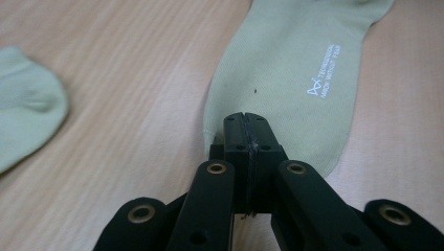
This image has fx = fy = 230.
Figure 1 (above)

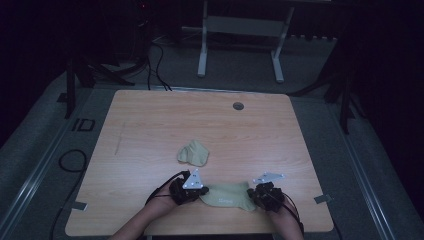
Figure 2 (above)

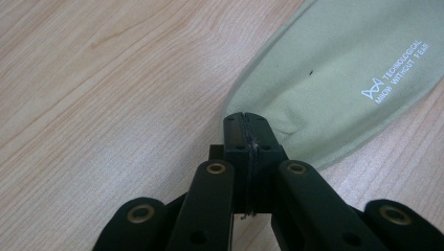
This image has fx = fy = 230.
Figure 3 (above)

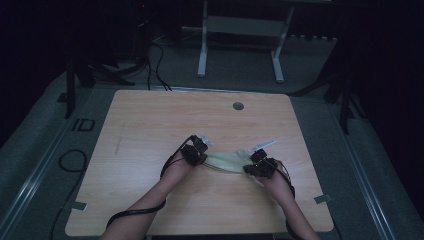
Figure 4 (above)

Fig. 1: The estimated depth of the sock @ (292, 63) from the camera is 13.8 centimeters.
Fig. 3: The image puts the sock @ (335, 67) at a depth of 10.7 centimeters.
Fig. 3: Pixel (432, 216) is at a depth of 10.2 centimeters.
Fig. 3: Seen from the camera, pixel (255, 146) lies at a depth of 7.8 centimeters.
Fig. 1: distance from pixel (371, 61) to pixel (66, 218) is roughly 18.5 centimeters
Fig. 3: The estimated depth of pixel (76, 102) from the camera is 12.6 centimeters.
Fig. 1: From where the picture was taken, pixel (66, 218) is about 10.1 centimeters away.
